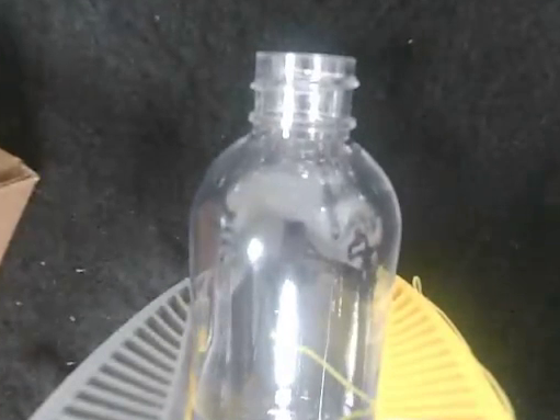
- So how far away from us is the surface at [310, 24] in this picture?
- ~0.111 m
- What's the camera's distance to the surface at [518, 223]?
- ~0.118 m
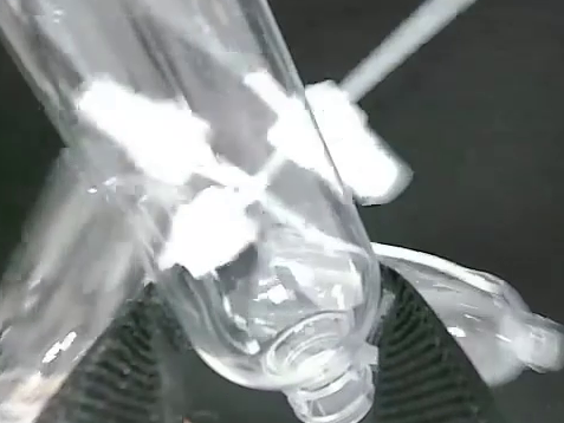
- So how far away from us is the surface at [195, 415] in this picture?
- ~0.221 m
- What's the camera's distance to the surface at [471, 193]?
- ~0.200 m
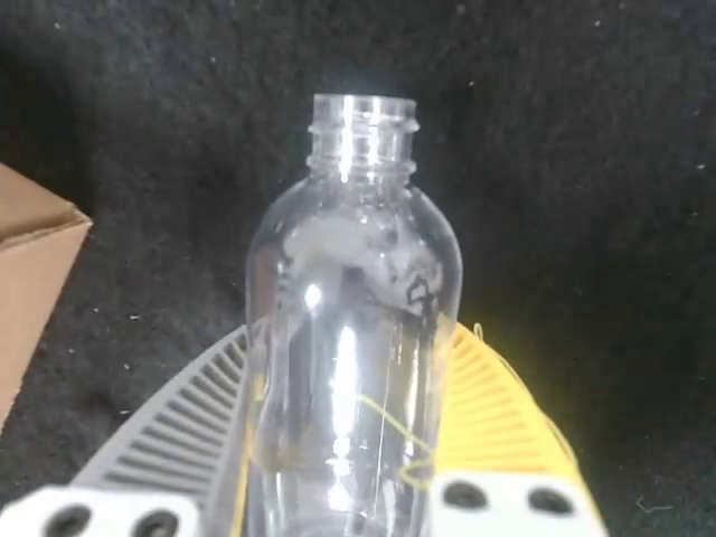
- So how far away from us is the box near [28, 280] in this picture?
- ~0.112 m
- What's the camera's distance to the surface at [687, 44]?
- ~0.105 m
